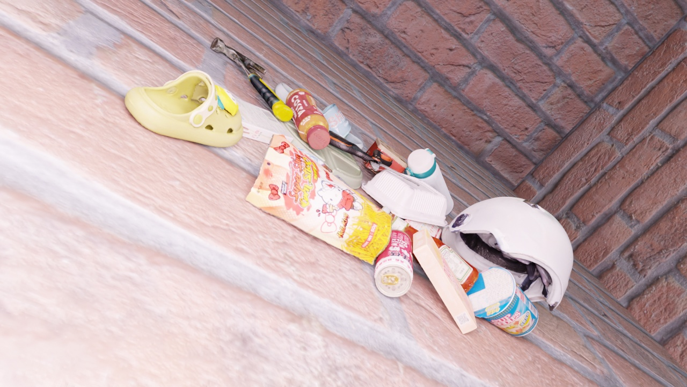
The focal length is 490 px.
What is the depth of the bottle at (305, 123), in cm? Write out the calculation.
Opposite edges: (296, 89), (321, 149)
True span: about 12.2 cm
Apparent span = sqrt((321 - 296)^2 + (149 - 89)^2) = 65 px
Distance = focal length * true span / apparent span = 490 * 12.2 / 65 = 92.0 cm
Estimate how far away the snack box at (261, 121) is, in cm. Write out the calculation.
Opposite edges: (237, 100), (292, 140)
True span: about 11.6 cm
Apparent span = sqrt((292 - 237)^2 + (140 - 100)^2) = 68 px
Distance = focal length * true span / apparent span = 490 * 11.6 / 68 = 83.6 cm
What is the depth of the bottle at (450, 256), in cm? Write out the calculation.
Opposite edges: (392, 214), (474, 283)
True span: about 19.1 cm
Apparent span = sqrt((474 - 392)^2 + (283 - 214)^2) = 107 px
Distance = focal length * true span / apparent span = 490 * 19.1 / 107 = 87.5 cm
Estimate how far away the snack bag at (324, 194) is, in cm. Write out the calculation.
Opposite edges: (260, 167), (390, 234)
True span: about 20.6 cm
Apparent span = sqrt((390 - 260)^2 + (234 - 167)^2) = 146 px
Distance = focal length * true span / apparent span = 490 * 20.6 / 146 = 69.1 cm
